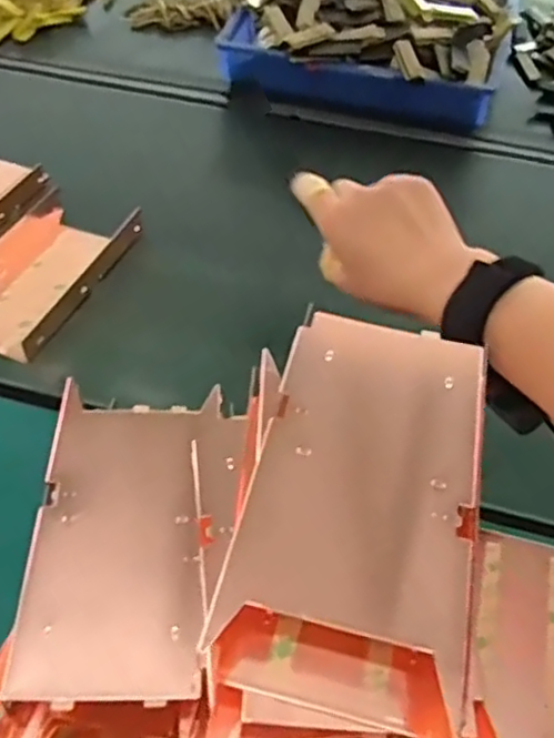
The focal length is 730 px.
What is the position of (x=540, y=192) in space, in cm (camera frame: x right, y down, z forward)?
(25.5, -17.1, 71.0)

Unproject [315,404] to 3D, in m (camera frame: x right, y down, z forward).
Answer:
(0.016, 0.015, 0.299)

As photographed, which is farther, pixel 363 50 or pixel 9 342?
pixel 363 50

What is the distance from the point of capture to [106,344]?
0.545 metres

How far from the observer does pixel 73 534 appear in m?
0.329

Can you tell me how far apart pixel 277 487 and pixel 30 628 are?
12.4 cm

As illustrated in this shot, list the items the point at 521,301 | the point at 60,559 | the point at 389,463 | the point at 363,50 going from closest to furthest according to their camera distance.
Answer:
1. the point at 389,463
2. the point at 60,559
3. the point at 521,301
4. the point at 363,50

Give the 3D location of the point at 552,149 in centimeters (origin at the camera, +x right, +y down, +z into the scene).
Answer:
(26.6, -21.2, 70.8)

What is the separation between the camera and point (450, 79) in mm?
695

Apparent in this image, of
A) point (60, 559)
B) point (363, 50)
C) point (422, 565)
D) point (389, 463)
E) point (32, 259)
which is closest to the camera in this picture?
point (422, 565)

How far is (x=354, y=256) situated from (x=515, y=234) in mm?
389

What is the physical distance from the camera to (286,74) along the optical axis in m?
0.714

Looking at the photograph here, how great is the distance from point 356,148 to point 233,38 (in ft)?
0.546

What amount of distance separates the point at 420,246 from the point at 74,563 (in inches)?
9.58

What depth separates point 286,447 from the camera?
0.281m

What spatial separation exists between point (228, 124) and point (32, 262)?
253mm

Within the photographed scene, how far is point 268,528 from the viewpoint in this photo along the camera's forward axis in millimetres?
258

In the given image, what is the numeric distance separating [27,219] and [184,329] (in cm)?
17.5

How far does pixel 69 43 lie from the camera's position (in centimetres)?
81.7

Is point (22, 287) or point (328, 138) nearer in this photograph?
point (22, 287)

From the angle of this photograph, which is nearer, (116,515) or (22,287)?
(116,515)

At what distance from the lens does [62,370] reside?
1.704ft

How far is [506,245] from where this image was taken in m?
0.759
